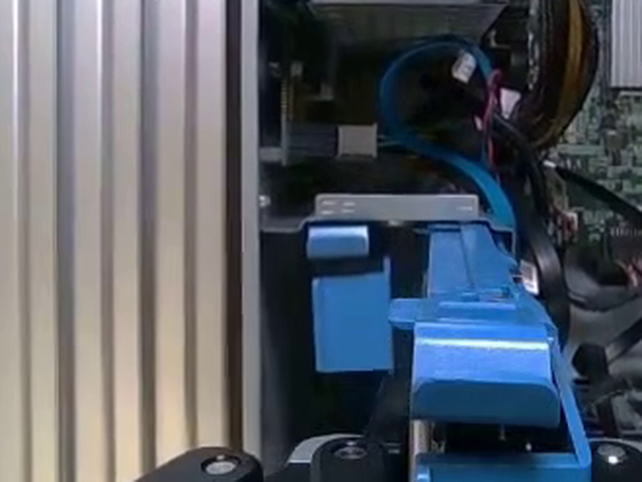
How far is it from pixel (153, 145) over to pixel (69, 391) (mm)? The 3D distance between pixel (153, 145) and pixel (69, 391) comes to 123 mm.
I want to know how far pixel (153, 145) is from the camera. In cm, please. Pixel (153, 145) appears at a camera distance of 36.8 cm.
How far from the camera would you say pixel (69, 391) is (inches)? Pixel (69, 391) has a depth from the camera of 15.2 in.
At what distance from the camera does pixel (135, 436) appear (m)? The range from the camera to pixel (135, 436) is 0.386 m.
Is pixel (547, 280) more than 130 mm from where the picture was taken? Yes
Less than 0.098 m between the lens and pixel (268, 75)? No
